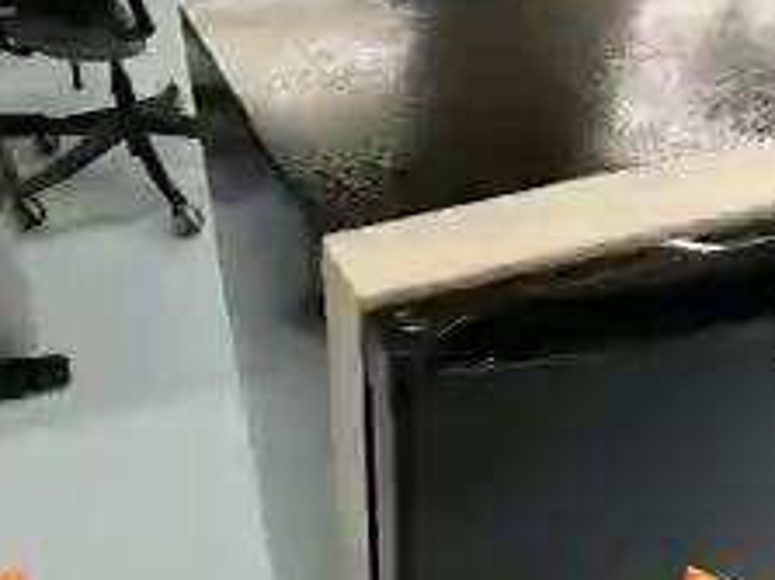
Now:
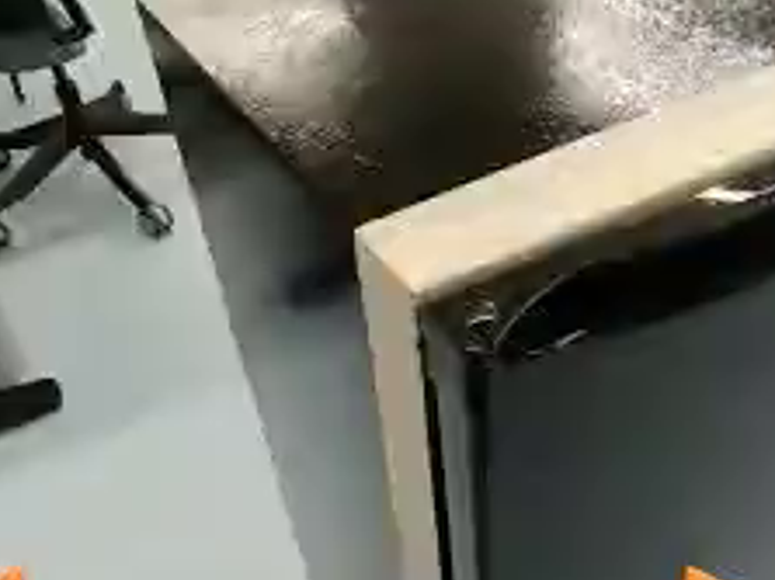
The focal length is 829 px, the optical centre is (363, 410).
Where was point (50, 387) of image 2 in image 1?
[59, 363]
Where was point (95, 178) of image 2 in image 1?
[135, 172]
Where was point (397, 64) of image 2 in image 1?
[402, 103]
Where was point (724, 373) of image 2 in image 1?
[648, 417]
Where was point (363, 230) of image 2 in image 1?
[330, 239]
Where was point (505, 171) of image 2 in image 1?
[471, 205]
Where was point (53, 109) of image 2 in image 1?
[107, 101]
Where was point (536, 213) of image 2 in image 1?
[491, 246]
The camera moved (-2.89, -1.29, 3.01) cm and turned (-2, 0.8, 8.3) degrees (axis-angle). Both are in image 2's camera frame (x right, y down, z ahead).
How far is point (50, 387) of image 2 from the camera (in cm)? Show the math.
Match in image 1: (59, 363)
Lens distortion: small
Without the rotation = (59, 363) rotated by (2, -0.8, -8.3) degrees = (40, 379)
Shift in x = 40 − 50 = -10 px
Pixels from centre = 40 − 363 = -323 px
Depth = (focal length × move right − pixels from centre × move ahead) / shift = (829 × (-2.89) − (-323) × 3.01) / (-10) = (-2395.81 − (-972.23)) / (-10) = -1423.58 / (-10) = 142.4 cm
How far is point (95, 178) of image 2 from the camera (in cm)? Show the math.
Match in image 1: (135, 172)
Lens distortion: small
Without the rotation = (135, 172) rotated by (2, -0.8, -8.3) degrees = (86, 176)
Shift in x = 86 − 95 = -9 px, too small to triangulate
Depth ≈ 195.7 cm
